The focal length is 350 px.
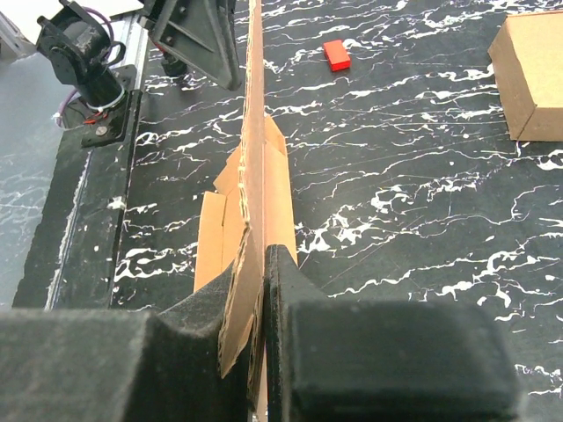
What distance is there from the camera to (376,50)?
21.39 inches

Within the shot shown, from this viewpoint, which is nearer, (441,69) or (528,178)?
(528,178)

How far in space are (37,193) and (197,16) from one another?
14.41 inches

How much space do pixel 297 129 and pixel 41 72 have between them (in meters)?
0.584

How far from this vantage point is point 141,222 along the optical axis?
438 millimetres

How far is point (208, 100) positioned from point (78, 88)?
201 millimetres

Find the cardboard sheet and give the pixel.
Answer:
(255, 132)

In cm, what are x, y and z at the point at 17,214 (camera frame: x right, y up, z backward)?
(-37.7, -0.1, -48.7)

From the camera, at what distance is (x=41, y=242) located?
1.474 feet

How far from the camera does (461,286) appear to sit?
328 mm

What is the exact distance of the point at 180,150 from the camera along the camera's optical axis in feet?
1.631

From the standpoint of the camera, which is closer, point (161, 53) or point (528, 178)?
point (528, 178)

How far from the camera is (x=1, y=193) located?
0.518m

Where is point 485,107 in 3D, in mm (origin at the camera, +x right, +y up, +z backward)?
(262, 138, -443)

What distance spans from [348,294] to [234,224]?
0.464 ft

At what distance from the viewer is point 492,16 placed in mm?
541

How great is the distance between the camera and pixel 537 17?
0.442 meters
